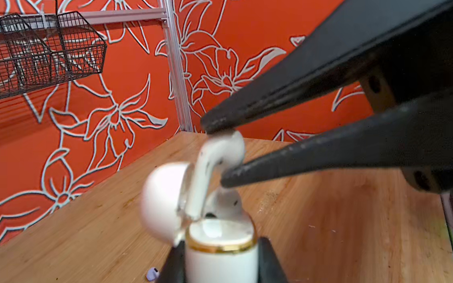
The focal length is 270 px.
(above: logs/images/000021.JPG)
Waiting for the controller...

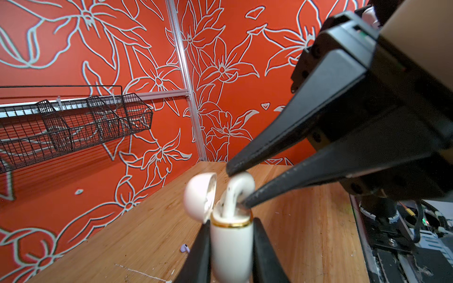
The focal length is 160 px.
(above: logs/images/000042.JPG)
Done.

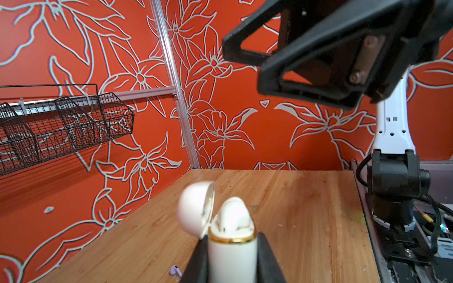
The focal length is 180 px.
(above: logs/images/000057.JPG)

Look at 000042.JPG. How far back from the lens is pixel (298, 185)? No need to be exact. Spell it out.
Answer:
Seven centimetres.
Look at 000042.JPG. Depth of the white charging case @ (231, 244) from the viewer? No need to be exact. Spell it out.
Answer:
Seven centimetres.
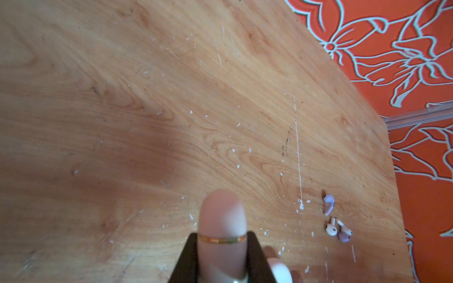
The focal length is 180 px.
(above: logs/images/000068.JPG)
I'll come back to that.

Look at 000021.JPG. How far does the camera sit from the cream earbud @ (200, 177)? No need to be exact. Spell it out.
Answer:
Nine centimetres.
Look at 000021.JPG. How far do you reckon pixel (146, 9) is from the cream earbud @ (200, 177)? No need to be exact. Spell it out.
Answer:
Eighty-four centimetres.
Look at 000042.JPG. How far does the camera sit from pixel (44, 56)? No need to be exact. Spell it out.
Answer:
Forty-five centimetres.
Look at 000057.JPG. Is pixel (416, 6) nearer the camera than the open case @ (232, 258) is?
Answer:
No.
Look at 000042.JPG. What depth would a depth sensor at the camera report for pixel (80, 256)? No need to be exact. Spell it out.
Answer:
Forty-four centimetres.
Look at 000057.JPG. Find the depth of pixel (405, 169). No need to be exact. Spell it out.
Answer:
Thirty-one centimetres.
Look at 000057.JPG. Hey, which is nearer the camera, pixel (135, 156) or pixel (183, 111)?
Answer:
Pixel (135, 156).
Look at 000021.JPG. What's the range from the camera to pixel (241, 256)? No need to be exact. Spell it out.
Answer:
Eight centimetres.
